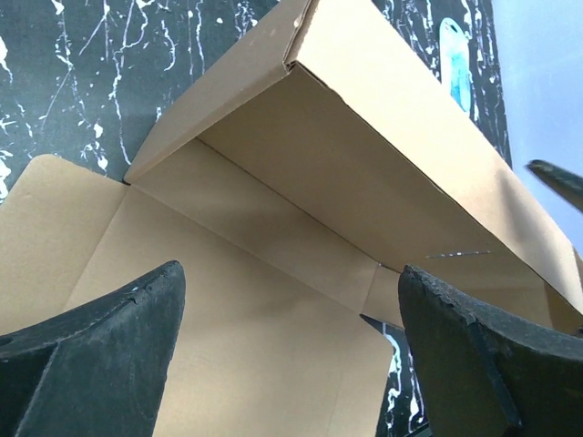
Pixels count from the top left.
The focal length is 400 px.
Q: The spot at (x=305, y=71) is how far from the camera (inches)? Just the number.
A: 5.1
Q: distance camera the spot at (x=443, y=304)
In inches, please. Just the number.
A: 4.1
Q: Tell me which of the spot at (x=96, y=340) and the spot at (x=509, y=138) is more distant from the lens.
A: spot at (x=509, y=138)
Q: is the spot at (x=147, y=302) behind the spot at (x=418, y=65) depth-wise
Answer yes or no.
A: No
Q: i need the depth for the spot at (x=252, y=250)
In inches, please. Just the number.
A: 12.9
